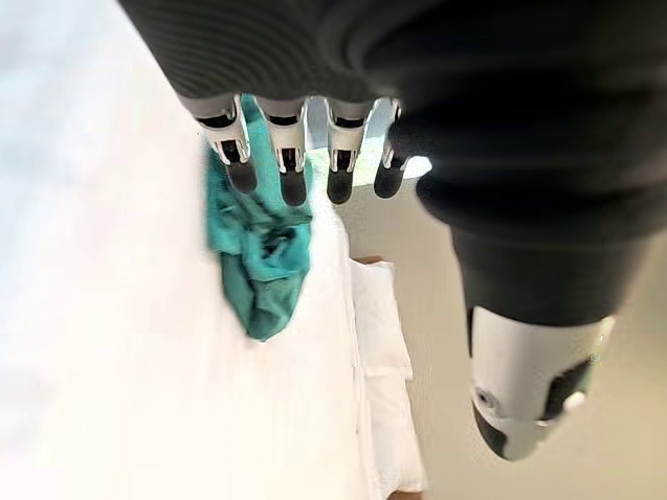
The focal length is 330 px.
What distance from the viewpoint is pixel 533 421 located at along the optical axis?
7.4 centimetres

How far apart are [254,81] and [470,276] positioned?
6.9 cm

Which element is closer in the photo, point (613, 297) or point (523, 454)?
point (613, 297)

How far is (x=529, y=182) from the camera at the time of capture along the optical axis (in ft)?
0.173

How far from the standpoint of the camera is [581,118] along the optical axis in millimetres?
47

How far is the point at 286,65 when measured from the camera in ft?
0.249

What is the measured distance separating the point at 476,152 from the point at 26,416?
7.76 inches

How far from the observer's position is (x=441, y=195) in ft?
0.209

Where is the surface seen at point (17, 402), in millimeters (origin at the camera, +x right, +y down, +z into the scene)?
(-133, 64, 136)

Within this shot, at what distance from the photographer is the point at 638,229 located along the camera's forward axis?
50 millimetres

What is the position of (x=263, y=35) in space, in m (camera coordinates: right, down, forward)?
(-0.014, -0.042, 0.067)

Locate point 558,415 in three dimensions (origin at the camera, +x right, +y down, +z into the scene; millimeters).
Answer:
(51, 38, 72)

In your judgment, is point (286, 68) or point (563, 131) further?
point (286, 68)

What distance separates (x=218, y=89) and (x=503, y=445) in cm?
12.2

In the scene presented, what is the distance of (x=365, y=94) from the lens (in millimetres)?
83

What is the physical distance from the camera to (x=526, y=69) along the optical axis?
48mm

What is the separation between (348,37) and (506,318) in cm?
6.0

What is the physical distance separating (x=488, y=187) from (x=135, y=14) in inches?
2.95

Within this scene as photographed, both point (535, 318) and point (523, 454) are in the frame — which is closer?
point (535, 318)

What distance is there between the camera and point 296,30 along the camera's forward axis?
6.4 centimetres

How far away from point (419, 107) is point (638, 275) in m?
0.048
